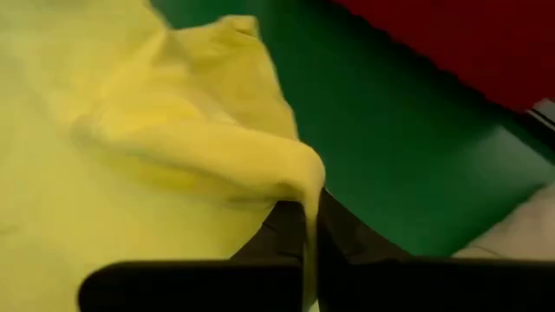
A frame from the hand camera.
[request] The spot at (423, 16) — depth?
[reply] approx. 0.316 m
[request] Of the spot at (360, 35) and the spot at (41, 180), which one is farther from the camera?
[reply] the spot at (360, 35)
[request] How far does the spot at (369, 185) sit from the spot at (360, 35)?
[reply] approx. 0.217 m
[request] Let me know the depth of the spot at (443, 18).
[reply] approx. 0.302 m
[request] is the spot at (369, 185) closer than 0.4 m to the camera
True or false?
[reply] true
